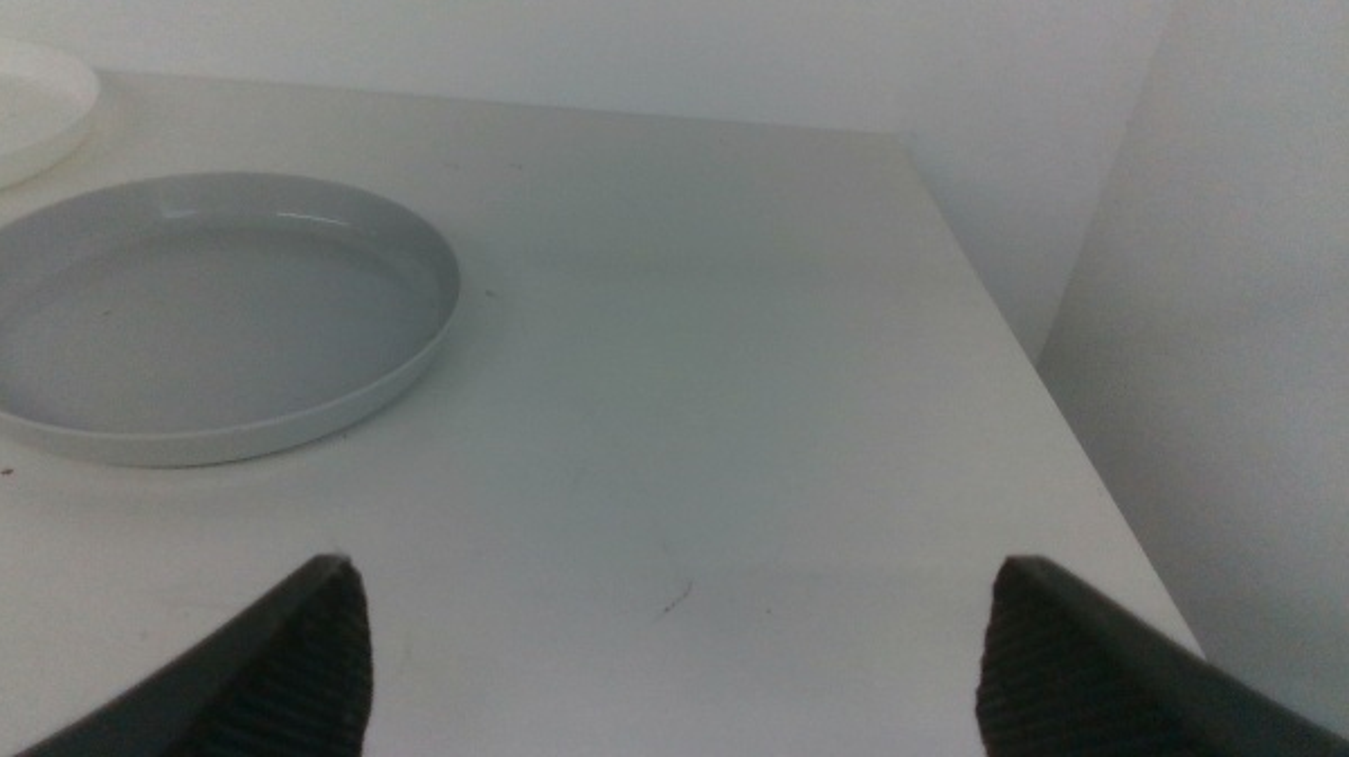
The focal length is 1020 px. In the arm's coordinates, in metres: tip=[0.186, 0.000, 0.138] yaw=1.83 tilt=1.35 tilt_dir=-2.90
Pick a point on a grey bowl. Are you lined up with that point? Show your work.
Grey bowl: at (192, 338)
Spot straight below the gripper: below the image
Offset right in the image ≈ -0.164 m
Offset up in the image ≈ 0.243 m
Image right, in the arm's axes = (cos(yaw), sin(yaw)) = (cos(1.83), sin(1.83)) = (-0.256, 0.967)
Image up, in the arm's axes = (-sin(yaw), cos(yaw)) = (-0.967, -0.256)
Move = offset right × image right + offset up × image up = -0.164 × (-0.256, 0.967) + 0.243 × (-0.967, -0.256) = (-0.193, -0.221) m
Target = tip + move = (0.186, 0.000) + (-0.193, -0.221) = (-0.007, -0.221) m
Distance to move = √((-0.193)² + (-0.221)²) = 0.293 m
Lined up (within 0.02 m)? 0.293 ≥ 0.02, so no
